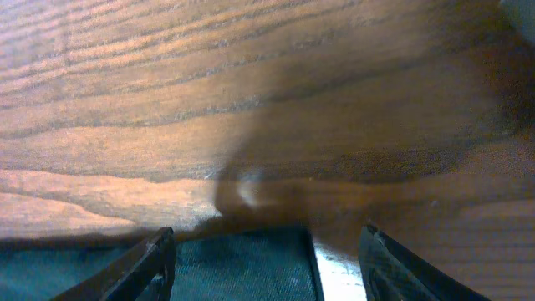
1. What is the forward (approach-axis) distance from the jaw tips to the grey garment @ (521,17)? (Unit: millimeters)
20 millimeters
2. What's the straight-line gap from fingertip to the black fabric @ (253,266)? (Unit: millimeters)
19 millimeters
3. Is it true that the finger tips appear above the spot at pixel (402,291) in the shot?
Yes
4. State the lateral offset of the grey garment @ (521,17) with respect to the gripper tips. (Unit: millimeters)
Right by 78 millimeters
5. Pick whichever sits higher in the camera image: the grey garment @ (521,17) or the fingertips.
The grey garment @ (521,17)
